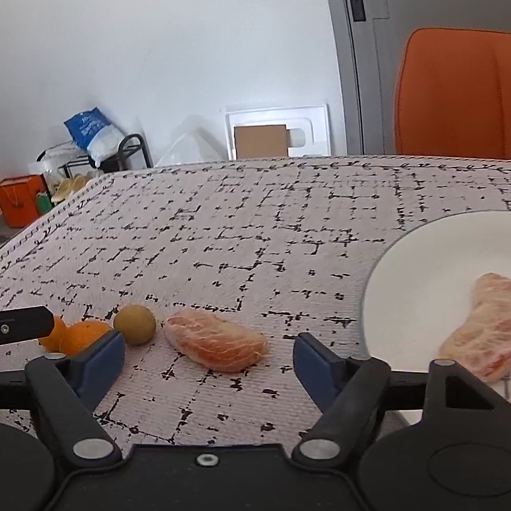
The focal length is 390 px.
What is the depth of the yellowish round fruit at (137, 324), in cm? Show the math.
True size ~ 2.8 cm
Edge pixels: (122, 307), (150, 340)
Size in the image = sqrt((150 - 122)**2 + (340 - 307)**2) = 43 px
Depth = focal length * true size / size in the image = 390 * 2.8 / 43 = 25.4 cm
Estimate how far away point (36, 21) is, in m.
1.744
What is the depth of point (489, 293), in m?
0.180
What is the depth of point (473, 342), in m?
0.155
